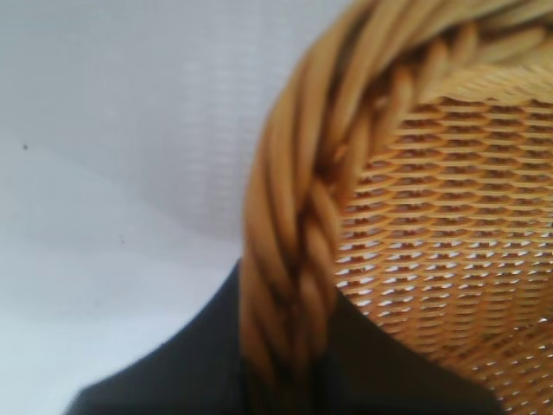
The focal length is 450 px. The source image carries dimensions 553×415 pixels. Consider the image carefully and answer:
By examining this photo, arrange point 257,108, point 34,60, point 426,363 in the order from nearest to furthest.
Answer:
point 426,363 → point 34,60 → point 257,108

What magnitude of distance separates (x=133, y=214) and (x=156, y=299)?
47 millimetres

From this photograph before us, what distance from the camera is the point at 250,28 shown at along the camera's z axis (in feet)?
0.645

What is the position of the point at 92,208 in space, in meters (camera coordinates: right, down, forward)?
(-0.086, 0.006, 0.203)

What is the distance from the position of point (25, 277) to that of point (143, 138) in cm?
8.3

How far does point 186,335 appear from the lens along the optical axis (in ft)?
0.261

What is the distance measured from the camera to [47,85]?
182 millimetres

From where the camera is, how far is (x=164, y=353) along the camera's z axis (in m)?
0.072

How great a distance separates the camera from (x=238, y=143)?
0.212 m

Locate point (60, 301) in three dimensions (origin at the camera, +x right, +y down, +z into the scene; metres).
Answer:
(-0.105, 0.050, 0.213)

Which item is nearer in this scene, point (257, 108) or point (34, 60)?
point (34, 60)

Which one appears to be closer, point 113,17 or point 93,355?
point 113,17

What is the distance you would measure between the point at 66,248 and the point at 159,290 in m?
0.048

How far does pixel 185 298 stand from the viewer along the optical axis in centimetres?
23.1

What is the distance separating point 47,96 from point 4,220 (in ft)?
0.189

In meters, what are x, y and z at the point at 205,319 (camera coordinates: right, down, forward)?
(-0.015, 0.024, 0.086)

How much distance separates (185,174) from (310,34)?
87 millimetres

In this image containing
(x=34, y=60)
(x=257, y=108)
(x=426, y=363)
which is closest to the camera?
(x=426, y=363)

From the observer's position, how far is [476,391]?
0.058m

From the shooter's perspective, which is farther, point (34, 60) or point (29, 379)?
point (29, 379)

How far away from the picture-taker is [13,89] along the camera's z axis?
17.9 cm

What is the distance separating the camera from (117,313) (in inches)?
8.79

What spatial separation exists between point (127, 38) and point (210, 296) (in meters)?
0.130
